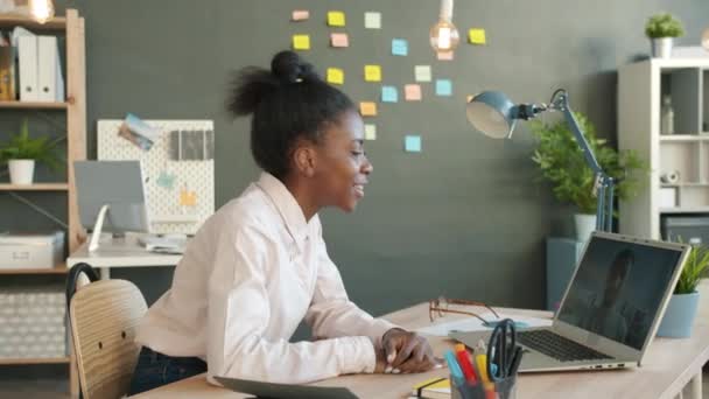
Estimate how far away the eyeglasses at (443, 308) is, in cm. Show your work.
Opposite edges: (428, 312), (499, 316)
Actual size parallel to the image plane ≈ 18.4 cm
Apparent size = √((499 - 428)² + (316 - 312)²) = 71 px
Focal length ≈ 870 px
Distance from the camera = focal length × actual size / apparent size = 870 × 18.4 / 71 = 225.5 cm
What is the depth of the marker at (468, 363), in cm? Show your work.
Opposite edges: (458, 343), (474, 383)
Actual size parallel to the image plane ≈ 5.5 cm
Apparent size = √((474 - 458)² + (383 - 343)²) = 43 px
Distance from the camera = focal length × actual size / apparent size = 870 × 5.5 / 43 = 111.3 cm
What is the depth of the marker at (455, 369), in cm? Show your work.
Opposite edges: (446, 351), (461, 384)
Actual size parallel to the image plane ≈ 4.7 cm
Apparent size = √((461 - 446)² + (384 - 351)²) = 36 px
Distance from the camera = focal length × actual size / apparent size = 870 × 4.7 / 36 = 113.6 cm
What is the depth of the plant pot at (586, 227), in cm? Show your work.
Opposite edges: (584, 213), (584, 242)
Actual size parallel to the image plane ≈ 14.5 cm
Apparent size = 242 - 213 = 29 px
Distance from the camera = focal length × actual size / apparent size = 870 × 14.5 / 29 = 435.0 cm
